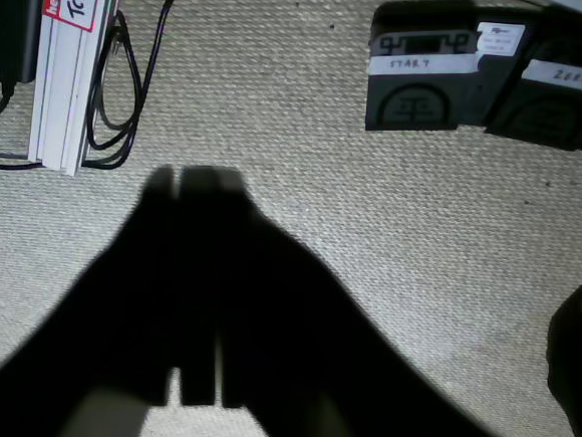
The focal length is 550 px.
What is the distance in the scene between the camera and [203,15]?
0.570m

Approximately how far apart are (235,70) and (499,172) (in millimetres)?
320

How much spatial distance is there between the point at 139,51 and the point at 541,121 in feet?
1.386

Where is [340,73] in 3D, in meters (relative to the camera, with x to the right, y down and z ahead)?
(0.049, -0.153, 0.604)

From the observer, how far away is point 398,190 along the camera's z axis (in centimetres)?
69.1

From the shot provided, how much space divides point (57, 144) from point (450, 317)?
1.898 feet

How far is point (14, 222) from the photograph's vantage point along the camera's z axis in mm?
782

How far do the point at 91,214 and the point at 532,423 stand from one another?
0.778m

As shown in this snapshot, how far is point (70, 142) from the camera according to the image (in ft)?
1.974

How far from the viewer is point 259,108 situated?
2.077 feet

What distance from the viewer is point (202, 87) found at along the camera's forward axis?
2.034 feet

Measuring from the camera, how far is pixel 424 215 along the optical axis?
71.2 cm

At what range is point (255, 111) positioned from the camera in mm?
635

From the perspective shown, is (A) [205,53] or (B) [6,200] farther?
(B) [6,200]

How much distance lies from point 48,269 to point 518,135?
0.683 m

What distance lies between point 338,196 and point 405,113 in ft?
0.465

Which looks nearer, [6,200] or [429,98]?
[429,98]

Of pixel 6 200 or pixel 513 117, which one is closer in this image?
pixel 513 117

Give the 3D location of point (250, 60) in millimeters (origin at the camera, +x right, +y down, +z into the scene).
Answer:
(-46, -169, 599)

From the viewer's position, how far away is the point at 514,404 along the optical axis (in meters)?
0.920

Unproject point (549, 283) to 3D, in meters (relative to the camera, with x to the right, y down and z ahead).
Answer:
(0.328, 0.086, 0.765)
